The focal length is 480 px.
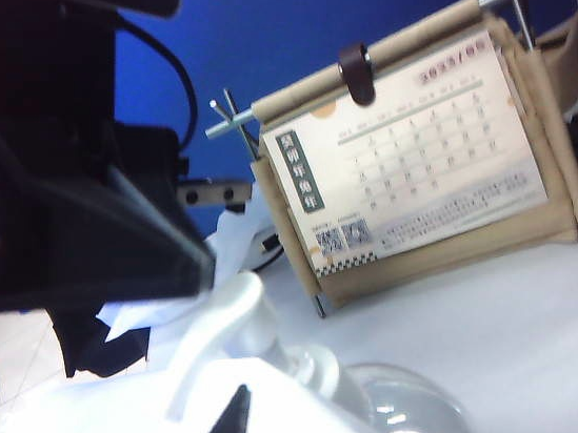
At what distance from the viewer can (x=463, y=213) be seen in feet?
1.00

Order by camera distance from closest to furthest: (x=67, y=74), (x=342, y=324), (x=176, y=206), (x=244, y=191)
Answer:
(x=176, y=206) < (x=67, y=74) < (x=244, y=191) < (x=342, y=324)

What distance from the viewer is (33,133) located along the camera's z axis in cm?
15.5

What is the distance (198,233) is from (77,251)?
0.04m

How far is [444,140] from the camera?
299 mm

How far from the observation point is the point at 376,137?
314 mm

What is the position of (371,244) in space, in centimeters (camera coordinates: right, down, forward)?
(5.7, 1.9, 33.3)

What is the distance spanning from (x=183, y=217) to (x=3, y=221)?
0.06 metres

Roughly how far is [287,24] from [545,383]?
1.315ft

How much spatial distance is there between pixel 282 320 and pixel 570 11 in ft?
1.47

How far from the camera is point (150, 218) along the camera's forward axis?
13.1 cm

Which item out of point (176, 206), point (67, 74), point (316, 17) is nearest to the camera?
point (176, 206)

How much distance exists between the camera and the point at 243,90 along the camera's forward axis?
1.677ft

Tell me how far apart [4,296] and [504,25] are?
11.29 inches

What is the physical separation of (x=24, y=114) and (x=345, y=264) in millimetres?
232

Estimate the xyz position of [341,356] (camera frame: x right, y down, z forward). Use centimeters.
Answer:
(3.5, 9.3, 31.9)

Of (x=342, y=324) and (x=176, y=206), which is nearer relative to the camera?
(x=176, y=206)

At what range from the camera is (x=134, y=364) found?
102.4cm

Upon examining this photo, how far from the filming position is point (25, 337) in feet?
7.49

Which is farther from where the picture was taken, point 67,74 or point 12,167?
point 67,74

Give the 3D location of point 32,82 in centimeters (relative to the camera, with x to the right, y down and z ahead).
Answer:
(-8.8, -4.6, 16.5)

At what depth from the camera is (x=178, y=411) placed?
0.379ft

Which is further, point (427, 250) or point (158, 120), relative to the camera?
point (158, 120)
